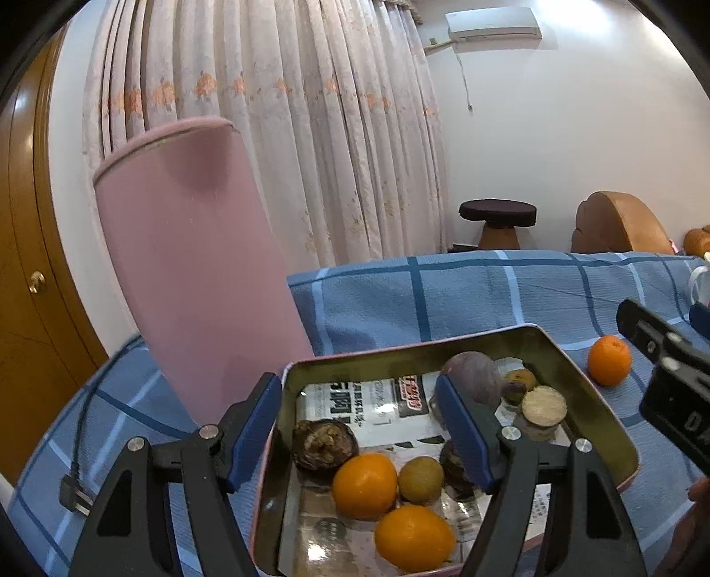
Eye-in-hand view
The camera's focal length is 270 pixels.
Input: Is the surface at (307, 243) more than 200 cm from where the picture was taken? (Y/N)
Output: N
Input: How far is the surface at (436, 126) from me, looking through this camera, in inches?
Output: 74.8 in
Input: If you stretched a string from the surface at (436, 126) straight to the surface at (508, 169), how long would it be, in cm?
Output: 73.3 cm
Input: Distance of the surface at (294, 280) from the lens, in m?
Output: 0.310 m
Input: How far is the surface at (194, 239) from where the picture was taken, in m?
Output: 0.131 m
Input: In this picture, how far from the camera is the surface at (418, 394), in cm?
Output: 20.1 cm
